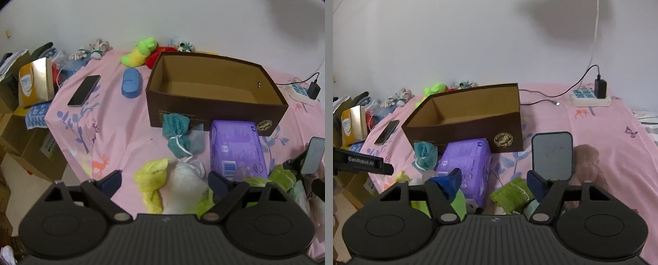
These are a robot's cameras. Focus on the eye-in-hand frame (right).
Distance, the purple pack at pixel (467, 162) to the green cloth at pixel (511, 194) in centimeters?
The purple pack at pixel (467, 162) and the green cloth at pixel (511, 194) sit about 10.7 centimetres from each other.
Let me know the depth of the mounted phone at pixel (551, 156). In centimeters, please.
The estimated depth of the mounted phone at pixel (551, 156) from the camera is 24.4 centimetres.
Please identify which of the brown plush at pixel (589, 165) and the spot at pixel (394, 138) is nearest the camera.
In this photo, of the brown plush at pixel (589, 165) and the spot at pixel (394, 138), the one closer to the camera is the brown plush at pixel (589, 165).
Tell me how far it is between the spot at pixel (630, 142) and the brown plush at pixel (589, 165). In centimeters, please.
Between the spot at pixel (630, 142) and the brown plush at pixel (589, 165), the distance is 22.7 centimetres.
